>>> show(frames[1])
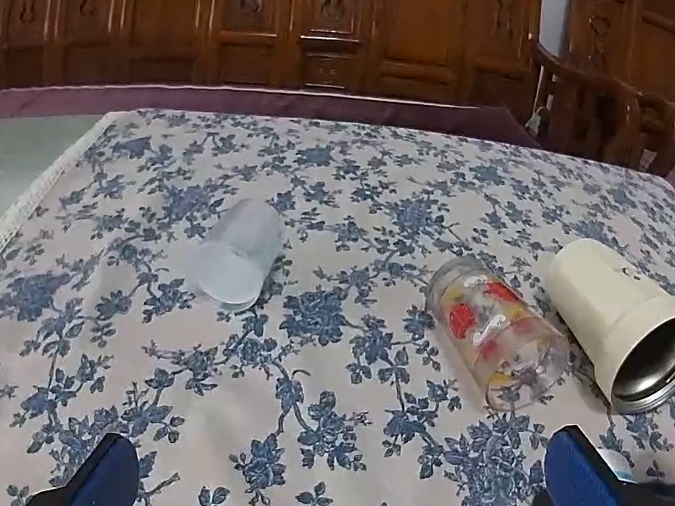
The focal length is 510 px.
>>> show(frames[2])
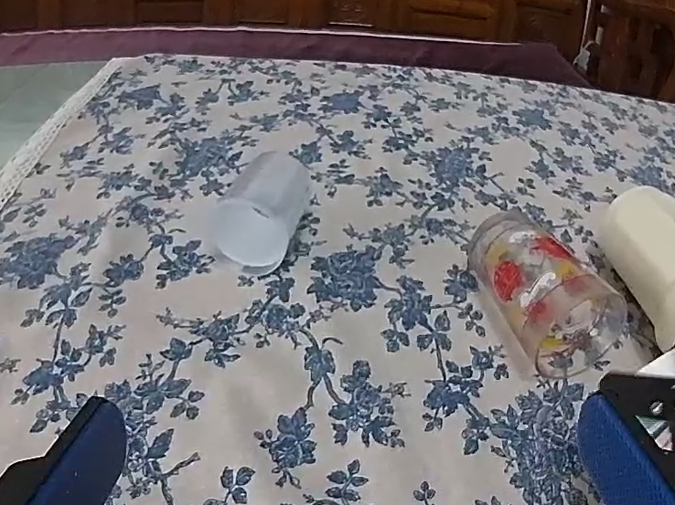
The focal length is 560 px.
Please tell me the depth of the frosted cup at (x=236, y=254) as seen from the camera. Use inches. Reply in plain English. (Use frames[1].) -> The frosted cup at (x=236, y=254) sits 13.9 inches from the camera.
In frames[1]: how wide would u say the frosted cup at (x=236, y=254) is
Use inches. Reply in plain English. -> The width across the frosted cup at (x=236, y=254) works out to 2.1 inches.
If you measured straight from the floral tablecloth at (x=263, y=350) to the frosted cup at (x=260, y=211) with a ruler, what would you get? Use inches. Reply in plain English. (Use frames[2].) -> The floral tablecloth at (x=263, y=350) and the frosted cup at (x=260, y=211) sit about 3.6 inches from each other.
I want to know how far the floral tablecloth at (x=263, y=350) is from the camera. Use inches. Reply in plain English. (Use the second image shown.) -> The floral tablecloth at (x=263, y=350) sits 12.8 inches from the camera.
